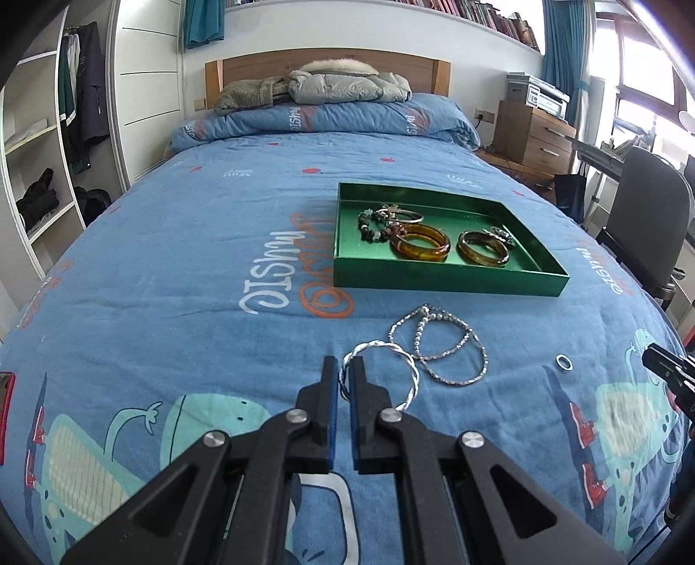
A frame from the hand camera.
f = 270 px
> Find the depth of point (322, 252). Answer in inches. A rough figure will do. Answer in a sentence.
From the lens, point (322, 252) is about 12 in away.
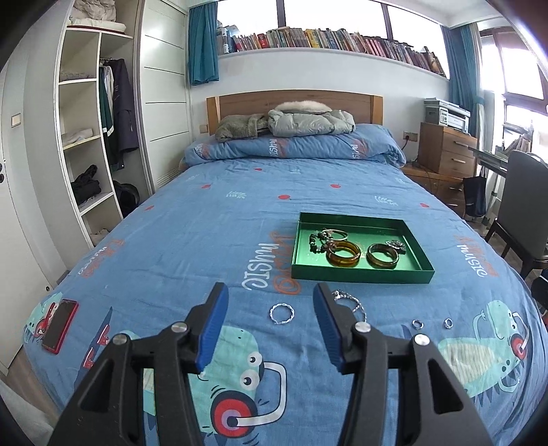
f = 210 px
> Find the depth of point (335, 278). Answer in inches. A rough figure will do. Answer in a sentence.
From the lens, point (335, 278) is about 15 in away.
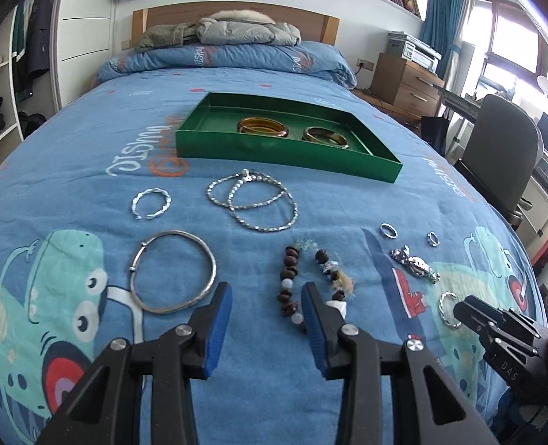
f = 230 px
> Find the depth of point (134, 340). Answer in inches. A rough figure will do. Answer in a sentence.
From the lens, point (134, 340) is about 4 in away.
